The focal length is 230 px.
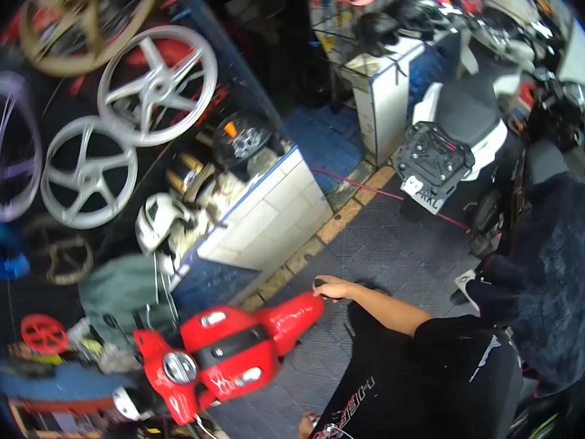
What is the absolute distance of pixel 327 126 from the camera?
193.1 centimetres

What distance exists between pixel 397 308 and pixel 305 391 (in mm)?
1406

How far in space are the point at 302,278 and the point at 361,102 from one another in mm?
1235

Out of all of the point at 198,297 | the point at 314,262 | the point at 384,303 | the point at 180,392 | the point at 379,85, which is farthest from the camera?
the point at 314,262

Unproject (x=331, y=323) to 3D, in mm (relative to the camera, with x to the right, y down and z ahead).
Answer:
(272, 713, 1424)

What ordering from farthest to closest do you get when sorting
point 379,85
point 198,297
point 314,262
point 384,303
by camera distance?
point 314,262 → point 198,297 → point 379,85 → point 384,303

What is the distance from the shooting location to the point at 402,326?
40.4cm

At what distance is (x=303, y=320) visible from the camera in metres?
1.055

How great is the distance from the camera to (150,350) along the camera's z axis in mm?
604

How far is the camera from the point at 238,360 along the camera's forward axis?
0.739 metres

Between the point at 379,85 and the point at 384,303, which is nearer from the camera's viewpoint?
the point at 384,303

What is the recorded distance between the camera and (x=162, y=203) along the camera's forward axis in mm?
800

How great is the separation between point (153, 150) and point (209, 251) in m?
0.516

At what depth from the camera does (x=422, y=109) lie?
767 millimetres

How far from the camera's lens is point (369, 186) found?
1634 mm

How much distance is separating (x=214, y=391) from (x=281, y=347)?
392 millimetres

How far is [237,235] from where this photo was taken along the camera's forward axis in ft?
3.415

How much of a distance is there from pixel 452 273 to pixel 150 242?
1.724 metres

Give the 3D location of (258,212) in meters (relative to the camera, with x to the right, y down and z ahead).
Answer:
(-0.154, -0.033, 1.021)

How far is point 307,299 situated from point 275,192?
1.793 ft

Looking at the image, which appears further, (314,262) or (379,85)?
(314,262)

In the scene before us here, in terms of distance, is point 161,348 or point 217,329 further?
point 217,329

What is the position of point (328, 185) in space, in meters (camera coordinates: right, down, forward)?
(0.281, -0.269, 1.760)
